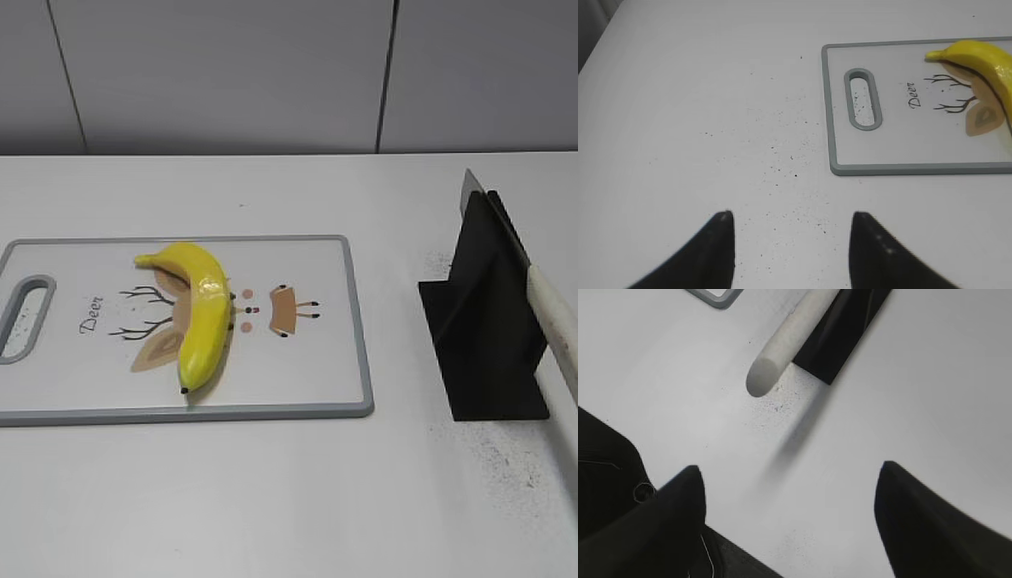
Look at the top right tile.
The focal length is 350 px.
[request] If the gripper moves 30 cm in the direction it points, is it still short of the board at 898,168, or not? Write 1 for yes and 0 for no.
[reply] 0
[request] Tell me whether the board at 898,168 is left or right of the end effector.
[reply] Pretty sure it's right.
